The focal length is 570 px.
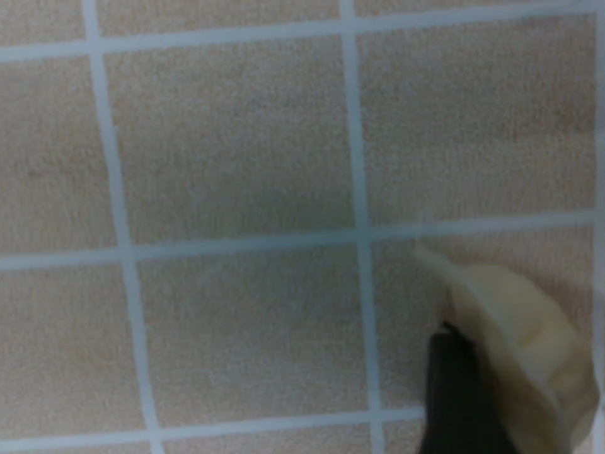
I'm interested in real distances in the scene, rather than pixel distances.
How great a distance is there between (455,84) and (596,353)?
65 mm

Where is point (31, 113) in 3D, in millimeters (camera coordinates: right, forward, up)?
(-53, 116, 22)

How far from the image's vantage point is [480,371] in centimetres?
9.7

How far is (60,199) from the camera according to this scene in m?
0.119

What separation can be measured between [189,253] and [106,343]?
0.027 metres

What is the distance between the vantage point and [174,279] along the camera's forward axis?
0.397ft

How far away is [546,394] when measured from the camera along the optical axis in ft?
0.317

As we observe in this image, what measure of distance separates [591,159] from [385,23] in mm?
51

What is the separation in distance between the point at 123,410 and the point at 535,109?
0.107m

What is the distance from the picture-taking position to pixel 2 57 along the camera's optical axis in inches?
4.51

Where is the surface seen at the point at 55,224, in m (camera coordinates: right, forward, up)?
(-0.050, 0.120, 0.000)

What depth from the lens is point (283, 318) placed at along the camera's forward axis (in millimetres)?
122

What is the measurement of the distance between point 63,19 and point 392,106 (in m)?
0.065

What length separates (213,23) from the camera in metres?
0.112

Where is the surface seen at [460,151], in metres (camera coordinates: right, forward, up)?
(0.032, 0.115, 0.015)

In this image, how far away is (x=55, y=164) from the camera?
0.118 metres

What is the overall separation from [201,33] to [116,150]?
0.028 metres

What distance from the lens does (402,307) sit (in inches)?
4.73
